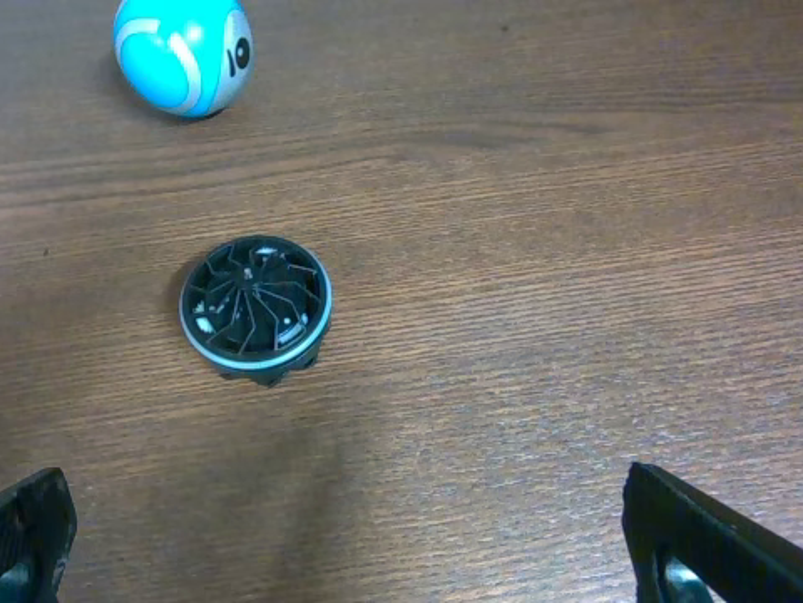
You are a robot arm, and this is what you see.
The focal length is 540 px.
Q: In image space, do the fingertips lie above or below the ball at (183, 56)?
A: The fingertips appear below the ball at (183, 56) in the shot.
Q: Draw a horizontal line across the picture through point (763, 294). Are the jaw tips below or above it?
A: In the picture, the jaw tips are below point (763, 294).
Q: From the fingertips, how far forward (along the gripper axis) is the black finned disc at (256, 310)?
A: The black finned disc at (256, 310) is 0.094 m ahead.
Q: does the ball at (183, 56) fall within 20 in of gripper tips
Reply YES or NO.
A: YES
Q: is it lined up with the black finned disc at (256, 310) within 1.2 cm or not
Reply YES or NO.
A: NO
